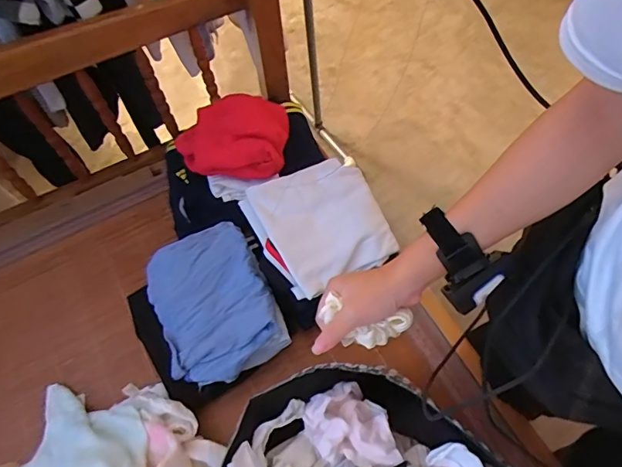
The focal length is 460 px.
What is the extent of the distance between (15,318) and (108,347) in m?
0.194

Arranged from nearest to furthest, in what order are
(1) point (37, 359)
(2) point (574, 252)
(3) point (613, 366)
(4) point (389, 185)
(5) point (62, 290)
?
(3) point (613, 366)
(2) point (574, 252)
(1) point (37, 359)
(5) point (62, 290)
(4) point (389, 185)

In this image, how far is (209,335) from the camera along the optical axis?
0.749 metres

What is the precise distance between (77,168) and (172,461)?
0.660 m

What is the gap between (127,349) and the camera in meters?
0.835

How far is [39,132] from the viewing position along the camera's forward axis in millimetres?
892

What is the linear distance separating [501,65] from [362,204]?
3.986 ft

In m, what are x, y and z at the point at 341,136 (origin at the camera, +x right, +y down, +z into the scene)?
(0.103, -0.323, 1.543)

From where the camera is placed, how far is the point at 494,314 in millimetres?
448

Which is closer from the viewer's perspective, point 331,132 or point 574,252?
point 574,252

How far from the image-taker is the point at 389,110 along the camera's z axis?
5.260 feet

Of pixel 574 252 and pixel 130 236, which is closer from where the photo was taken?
pixel 574 252

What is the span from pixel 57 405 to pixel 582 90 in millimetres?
856

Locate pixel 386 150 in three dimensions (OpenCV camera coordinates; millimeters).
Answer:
(247, -271, 1513)

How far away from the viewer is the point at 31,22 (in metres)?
0.727

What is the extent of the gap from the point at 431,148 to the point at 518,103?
33.4 cm

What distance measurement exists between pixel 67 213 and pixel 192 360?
0.488 m

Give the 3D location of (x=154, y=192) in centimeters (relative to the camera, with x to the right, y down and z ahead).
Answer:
(-34.1, -9.0, 100.8)

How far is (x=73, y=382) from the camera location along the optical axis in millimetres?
807

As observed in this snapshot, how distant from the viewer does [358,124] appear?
1.569 meters

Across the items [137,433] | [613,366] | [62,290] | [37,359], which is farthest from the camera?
[62,290]

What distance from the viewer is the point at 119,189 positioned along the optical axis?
3.327ft
